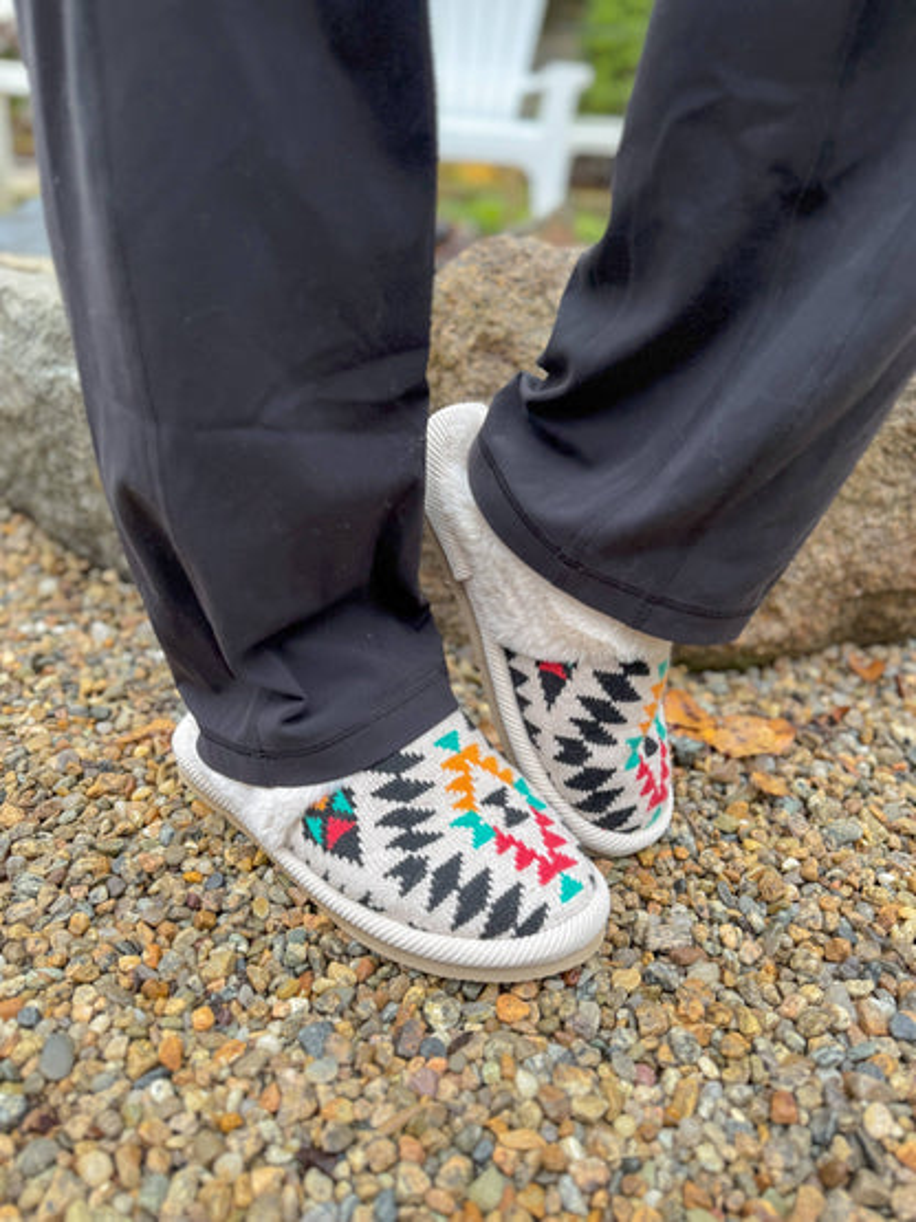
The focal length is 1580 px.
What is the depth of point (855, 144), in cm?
62.5
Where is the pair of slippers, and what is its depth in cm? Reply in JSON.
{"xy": [461, 800], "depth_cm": 73.0}
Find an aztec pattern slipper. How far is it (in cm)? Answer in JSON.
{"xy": [555, 668], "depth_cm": 76.6}
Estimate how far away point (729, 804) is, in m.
0.852
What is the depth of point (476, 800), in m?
0.733
